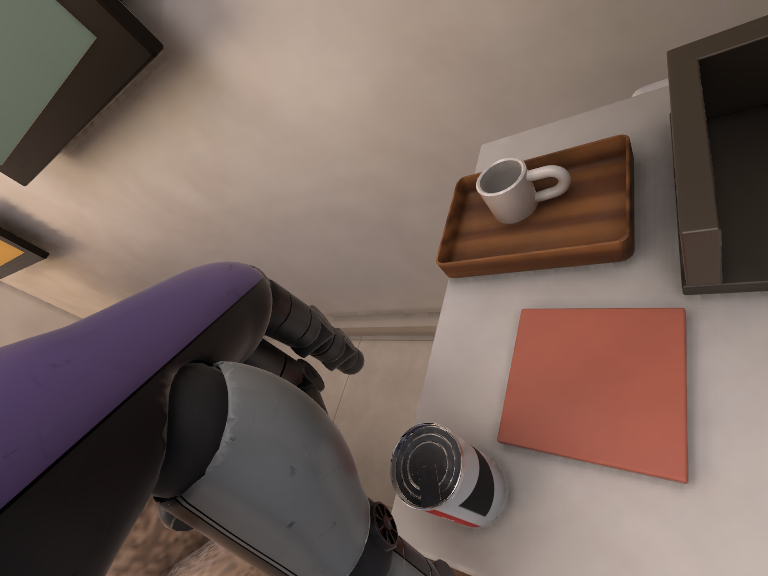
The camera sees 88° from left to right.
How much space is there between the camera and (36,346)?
0.310ft

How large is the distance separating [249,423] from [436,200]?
3.054 ft

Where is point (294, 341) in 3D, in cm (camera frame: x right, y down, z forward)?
(-5.8, 3.5, 25.9)

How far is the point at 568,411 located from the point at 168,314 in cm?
27.7

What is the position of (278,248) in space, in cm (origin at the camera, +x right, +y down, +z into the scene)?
(-38.1, -14.3, 144.8)

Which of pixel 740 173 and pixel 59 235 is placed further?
pixel 59 235

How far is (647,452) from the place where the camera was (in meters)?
0.26

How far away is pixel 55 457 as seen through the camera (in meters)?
0.08

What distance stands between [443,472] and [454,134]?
0.71m

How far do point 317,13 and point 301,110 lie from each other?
0.713 ft

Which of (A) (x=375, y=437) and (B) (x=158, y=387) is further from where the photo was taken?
(A) (x=375, y=437)

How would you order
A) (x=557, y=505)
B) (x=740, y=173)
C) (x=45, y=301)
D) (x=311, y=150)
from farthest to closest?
(x=45, y=301) → (x=311, y=150) → (x=740, y=173) → (x=557, y=505)

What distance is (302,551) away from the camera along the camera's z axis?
0.416ft

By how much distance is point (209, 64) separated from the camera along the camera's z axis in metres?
0.84

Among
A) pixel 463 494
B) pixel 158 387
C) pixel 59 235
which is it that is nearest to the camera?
pixel 158 387

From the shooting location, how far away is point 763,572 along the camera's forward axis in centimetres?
20.8

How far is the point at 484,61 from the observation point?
672 mm

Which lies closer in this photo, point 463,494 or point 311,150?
point 463,494

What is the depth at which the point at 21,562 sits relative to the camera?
0.221 ft

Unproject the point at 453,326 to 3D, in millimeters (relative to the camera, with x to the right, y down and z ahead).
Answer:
(71, 39, 407)

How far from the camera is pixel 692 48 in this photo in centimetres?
32.6

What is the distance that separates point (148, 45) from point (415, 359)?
123.9cm

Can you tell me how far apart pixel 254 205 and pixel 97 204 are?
0.78m
